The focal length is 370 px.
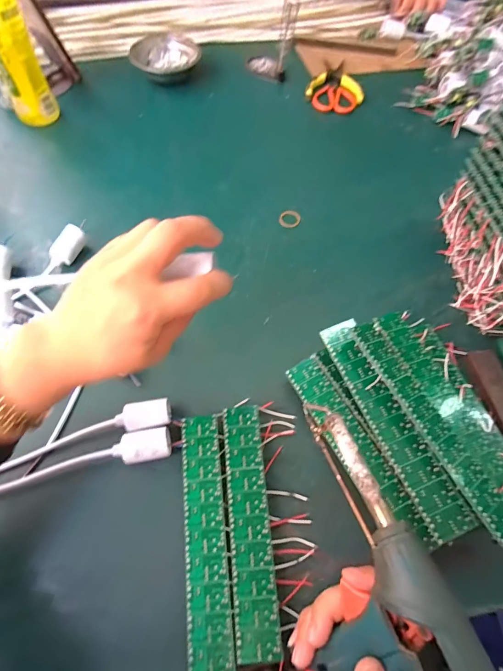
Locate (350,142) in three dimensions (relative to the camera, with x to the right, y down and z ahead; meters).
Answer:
(0.171, -0.334, 0.633)

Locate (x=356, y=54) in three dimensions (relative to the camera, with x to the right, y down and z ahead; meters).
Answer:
(0.224, -0.598, 0.780)

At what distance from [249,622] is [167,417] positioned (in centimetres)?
18.3

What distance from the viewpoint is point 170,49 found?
2.337 ft

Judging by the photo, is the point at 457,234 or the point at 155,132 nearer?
the point at 457,234

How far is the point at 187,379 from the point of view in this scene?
1.521ft

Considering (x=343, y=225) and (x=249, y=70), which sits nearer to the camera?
(x=343, y=225)

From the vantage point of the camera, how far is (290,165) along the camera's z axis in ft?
1.96

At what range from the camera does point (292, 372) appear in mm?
392

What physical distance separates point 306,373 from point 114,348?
218 mm

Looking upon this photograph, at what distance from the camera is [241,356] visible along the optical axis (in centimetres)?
48.1

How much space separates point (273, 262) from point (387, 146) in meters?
0.34

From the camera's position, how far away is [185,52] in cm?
71.3

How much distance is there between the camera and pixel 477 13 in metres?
0.71

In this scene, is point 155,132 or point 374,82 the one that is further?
point 374,82

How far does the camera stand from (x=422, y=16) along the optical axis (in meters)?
0.82

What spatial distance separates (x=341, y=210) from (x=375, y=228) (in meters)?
0.06

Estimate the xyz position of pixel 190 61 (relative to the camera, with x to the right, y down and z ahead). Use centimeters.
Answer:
(-12.0, -54.1, 72.3)

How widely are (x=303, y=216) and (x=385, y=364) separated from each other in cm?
29.8

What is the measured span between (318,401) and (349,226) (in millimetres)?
291

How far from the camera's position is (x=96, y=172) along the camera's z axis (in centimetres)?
56.5

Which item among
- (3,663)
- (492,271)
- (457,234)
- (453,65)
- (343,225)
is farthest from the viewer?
(453,65)

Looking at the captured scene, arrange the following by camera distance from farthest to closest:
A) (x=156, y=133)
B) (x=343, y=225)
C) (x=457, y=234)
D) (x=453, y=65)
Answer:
(x=453, y=65), (x=156, y=133), (x=343, y=225), (x=457, y=234)
